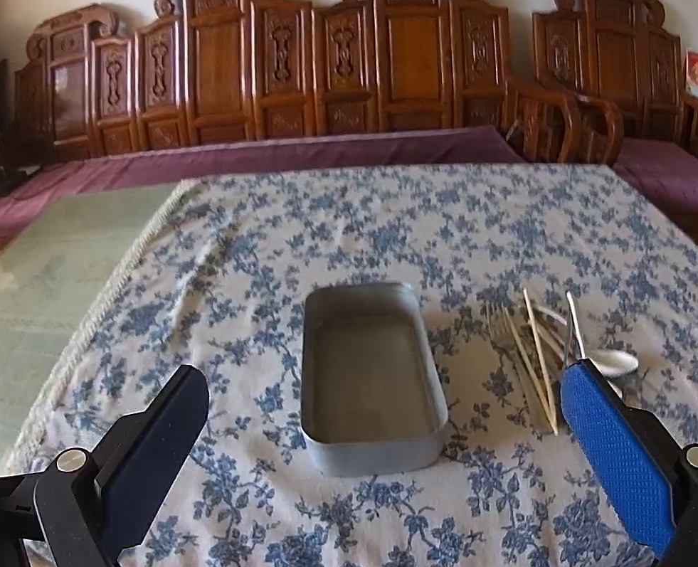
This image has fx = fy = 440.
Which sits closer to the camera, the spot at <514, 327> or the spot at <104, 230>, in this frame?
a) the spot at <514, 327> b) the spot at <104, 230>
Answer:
a
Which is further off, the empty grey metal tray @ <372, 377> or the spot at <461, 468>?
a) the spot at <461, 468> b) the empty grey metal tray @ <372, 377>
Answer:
b
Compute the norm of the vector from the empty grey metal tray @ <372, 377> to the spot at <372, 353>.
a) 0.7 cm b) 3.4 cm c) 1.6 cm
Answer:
b
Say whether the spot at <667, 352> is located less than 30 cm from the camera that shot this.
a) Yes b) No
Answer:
b
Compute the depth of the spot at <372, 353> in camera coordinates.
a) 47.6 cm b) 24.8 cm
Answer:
a
